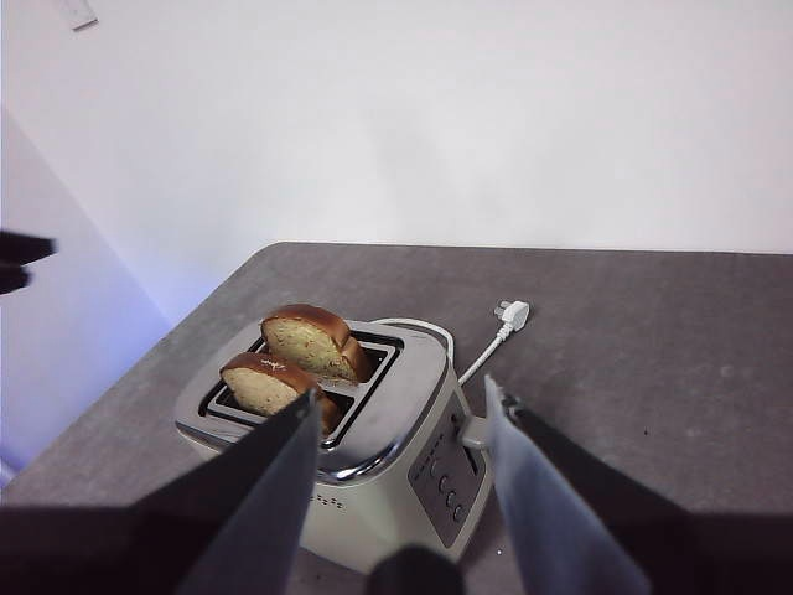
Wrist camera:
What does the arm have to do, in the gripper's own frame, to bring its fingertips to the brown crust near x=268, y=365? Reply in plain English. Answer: The TCP reaches the brown crust near x=268, y=365 after a tool-frame translation of 4.4 in left, 5.7 in down and 11.3 in forward.
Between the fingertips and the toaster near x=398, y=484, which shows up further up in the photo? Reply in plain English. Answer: In the photo, the fingertips appear further up.
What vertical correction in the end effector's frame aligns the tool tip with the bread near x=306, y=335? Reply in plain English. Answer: The gripper's vertical error to the bread near x=306, y=335, expressed in its own frame, is 5.5 in down.
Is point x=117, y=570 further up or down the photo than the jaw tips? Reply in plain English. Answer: In the photo, point x=117, y=570 appears further down.
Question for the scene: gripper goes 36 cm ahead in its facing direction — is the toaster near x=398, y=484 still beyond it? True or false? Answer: False
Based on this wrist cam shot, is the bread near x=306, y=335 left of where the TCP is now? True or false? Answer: True
